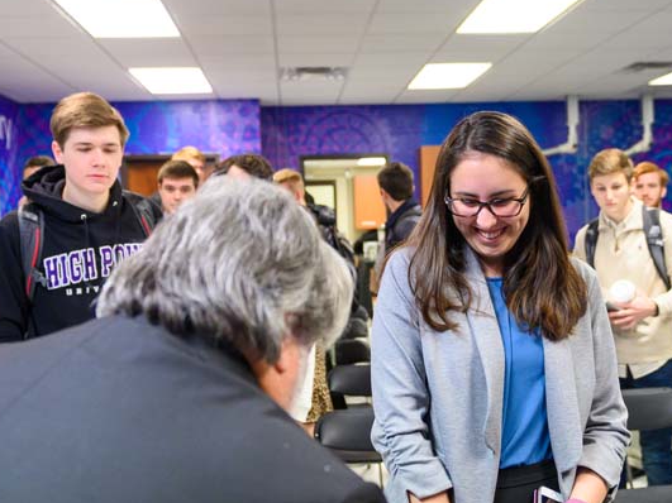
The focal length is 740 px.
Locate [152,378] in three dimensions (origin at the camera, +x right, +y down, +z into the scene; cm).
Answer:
(-18, 12, 72)

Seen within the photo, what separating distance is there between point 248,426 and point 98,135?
2.03 metres

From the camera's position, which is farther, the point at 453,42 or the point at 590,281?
the point at 453,42

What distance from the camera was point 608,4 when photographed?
5583 mm

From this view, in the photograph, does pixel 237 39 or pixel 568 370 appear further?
pixel 237 39

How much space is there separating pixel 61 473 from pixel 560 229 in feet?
4.05

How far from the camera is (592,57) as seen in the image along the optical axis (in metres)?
7.55

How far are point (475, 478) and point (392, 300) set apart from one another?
15.8 inches

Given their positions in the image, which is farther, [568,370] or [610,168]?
[610,168]

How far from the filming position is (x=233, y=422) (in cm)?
70

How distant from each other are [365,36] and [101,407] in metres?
6.09

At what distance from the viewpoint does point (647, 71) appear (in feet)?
27.5

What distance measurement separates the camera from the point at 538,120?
10593mm

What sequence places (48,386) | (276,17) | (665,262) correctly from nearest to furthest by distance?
(48,386) < (665,262) < (276,17)

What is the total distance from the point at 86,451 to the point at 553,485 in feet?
3.72

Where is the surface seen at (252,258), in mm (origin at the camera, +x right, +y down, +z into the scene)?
(-95, 8, 857)

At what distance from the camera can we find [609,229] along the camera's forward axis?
11.7ft

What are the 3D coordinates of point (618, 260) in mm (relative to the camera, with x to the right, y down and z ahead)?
(1347, 45, 3487)

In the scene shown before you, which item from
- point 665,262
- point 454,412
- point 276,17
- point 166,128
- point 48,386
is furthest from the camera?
point 166,128

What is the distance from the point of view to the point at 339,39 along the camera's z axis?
6.55 m

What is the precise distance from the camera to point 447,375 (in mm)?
1490

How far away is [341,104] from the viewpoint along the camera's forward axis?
413 inches

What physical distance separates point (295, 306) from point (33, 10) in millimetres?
5277
